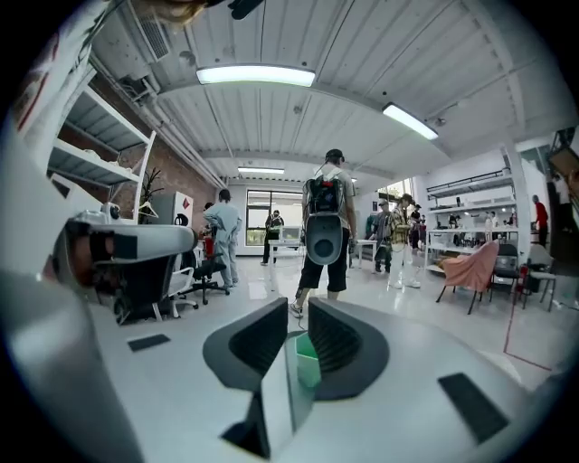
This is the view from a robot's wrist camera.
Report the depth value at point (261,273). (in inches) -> about 116.2 inches
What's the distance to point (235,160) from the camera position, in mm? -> about 3176 millimeters
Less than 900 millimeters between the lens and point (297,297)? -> no
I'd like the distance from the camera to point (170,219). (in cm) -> about 164.6 centimeters
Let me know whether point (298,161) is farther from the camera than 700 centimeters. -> no
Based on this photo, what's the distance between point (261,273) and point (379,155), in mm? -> about 4060 millimeters
